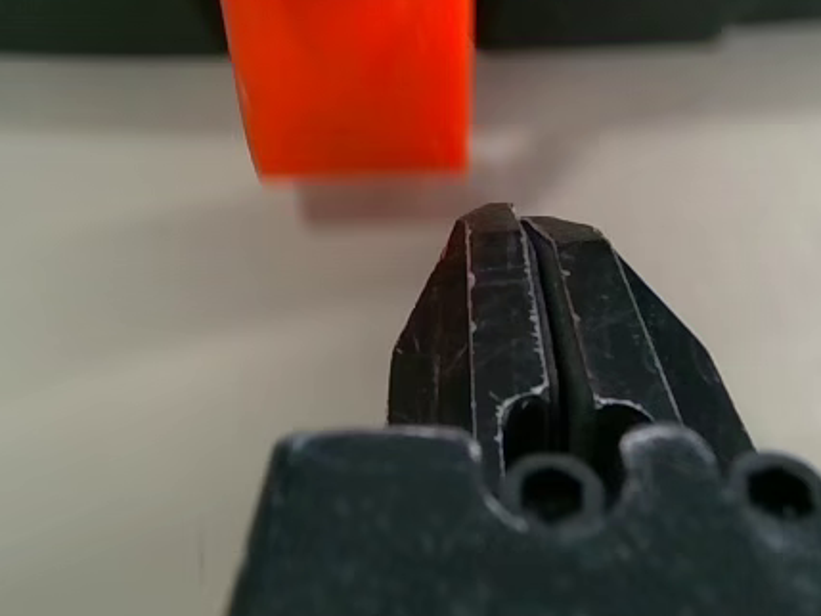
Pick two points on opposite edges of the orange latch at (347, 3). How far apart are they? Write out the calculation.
Physical size ≈ 2.7 cm
Endpoints: (222, 3), (471, 3)
Size in the image = 471 - 222 = 249 px
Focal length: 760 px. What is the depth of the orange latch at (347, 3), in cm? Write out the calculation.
Depth = focal length × physical size / size in the image = 760 × 2.7 / 249 = 8.2 cm
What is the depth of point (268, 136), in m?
0.091
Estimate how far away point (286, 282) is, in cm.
10.3
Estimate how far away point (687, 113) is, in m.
0.121
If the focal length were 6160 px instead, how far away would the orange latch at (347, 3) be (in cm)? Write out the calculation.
Depth = focal length × physical size / size in the image = 6160 × 2.7 / 249 = 66.8 cm
